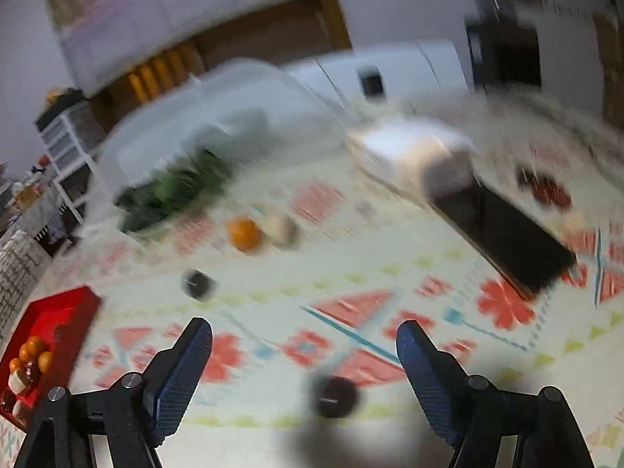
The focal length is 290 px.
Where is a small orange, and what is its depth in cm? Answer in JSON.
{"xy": [243, 231], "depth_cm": 30.6}
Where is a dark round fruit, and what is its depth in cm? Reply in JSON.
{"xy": [337, 393], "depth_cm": 15.8}
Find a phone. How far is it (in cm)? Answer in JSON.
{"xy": [521, 250], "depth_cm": 19.4}
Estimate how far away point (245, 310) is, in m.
0.26
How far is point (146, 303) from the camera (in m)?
0.31
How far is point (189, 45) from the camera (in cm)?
120.5
